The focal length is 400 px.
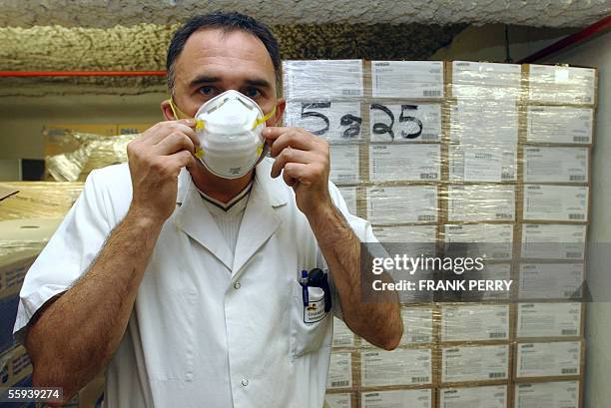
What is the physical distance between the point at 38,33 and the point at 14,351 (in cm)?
247

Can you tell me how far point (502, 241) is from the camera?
7.02ft

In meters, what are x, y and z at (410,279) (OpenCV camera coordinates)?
(0.31, 0.22, 1.18)

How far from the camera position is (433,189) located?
2.07 metres

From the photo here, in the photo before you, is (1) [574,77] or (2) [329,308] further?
(1) [574,77]

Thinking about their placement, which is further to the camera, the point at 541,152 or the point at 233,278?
the point at 541,152

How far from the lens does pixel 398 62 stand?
2.00 m

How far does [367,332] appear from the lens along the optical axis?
1.03 m

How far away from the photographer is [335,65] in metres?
1.97

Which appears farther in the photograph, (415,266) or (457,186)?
(457,186)

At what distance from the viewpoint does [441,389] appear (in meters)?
2.14

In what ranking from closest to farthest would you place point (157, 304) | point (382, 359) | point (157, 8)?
point (157, 304) → point (157, 8) → point (382, 359)

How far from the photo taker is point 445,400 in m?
2.14

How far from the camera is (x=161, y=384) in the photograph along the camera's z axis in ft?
2.90

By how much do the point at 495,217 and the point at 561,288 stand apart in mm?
559

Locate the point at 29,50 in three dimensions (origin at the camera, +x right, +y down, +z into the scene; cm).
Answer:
(-203, -113, 295)

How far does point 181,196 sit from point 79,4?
1.28 metres

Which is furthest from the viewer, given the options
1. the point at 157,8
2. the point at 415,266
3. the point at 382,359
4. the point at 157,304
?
the point at 382,359

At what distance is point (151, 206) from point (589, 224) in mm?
2438

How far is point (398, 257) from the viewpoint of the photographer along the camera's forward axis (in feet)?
4.07

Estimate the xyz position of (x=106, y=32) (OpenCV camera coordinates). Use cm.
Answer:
(-136, -117, 273)

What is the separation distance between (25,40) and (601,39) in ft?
12.0

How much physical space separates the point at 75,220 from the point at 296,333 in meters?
0.58
